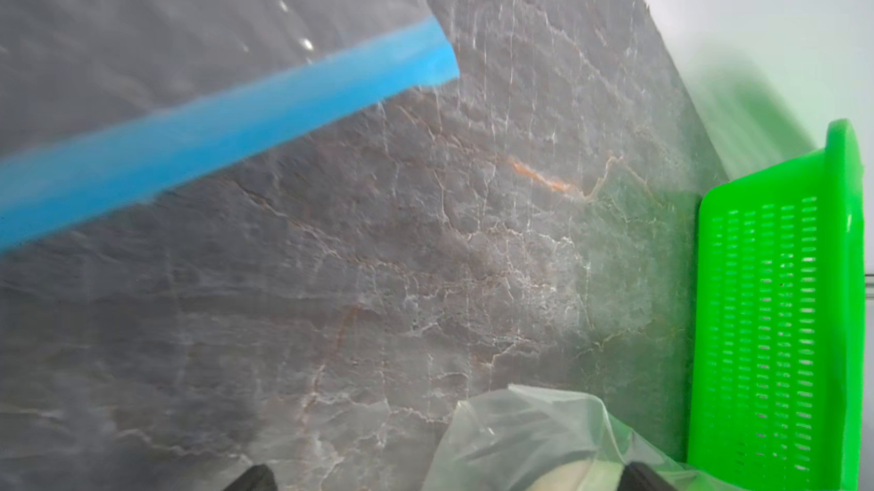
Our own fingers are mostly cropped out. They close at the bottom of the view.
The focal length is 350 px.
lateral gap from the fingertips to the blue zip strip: left: 6.8cm
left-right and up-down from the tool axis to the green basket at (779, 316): right: 26.8cm, down: 5.6cm
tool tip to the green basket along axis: 17.4cm
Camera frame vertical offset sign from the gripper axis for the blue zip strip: up
